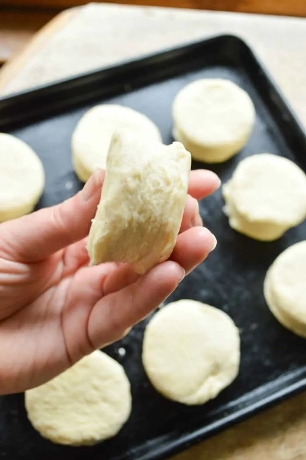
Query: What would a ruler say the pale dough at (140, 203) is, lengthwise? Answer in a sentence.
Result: A ruler laid along the pale dough at (140, 203) would read about 2.4 inches.
